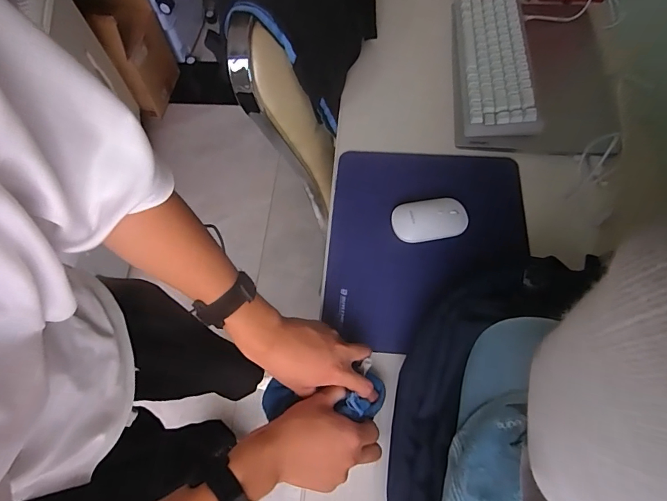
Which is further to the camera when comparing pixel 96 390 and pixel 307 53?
pixel 307 53

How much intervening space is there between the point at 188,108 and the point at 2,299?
1.617m

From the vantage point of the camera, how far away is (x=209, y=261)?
37.8cm

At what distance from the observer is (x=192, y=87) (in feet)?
6.268

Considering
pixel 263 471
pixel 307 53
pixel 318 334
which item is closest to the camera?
pixel 263 471

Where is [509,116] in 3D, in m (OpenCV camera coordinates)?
(0.266, -0.201, 0.616)

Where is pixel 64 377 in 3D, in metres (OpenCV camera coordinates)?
(-0.261, 0.123, 0.396)

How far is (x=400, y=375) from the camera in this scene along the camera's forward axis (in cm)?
49.4

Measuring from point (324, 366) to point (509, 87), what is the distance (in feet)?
1.682

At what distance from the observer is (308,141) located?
73.3cm

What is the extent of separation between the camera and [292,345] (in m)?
0.416

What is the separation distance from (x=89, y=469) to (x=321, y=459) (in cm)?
25.8

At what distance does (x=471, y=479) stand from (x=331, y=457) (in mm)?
125

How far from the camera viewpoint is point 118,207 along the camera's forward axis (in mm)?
312

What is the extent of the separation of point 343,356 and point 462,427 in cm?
13.2

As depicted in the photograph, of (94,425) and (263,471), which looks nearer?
(263,471)

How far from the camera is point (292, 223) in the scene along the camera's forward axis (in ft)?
5.005

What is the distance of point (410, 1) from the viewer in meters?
0.841

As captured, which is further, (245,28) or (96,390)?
(245,28)

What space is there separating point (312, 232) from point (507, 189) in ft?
3.008

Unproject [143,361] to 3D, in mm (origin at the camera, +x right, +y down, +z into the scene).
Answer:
(-257, 150, 554)

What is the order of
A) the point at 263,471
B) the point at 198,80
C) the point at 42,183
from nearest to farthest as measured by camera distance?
the point at 42,183
the point at 263,471
the point at 198,80

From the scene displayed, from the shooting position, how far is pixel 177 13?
1651 mm
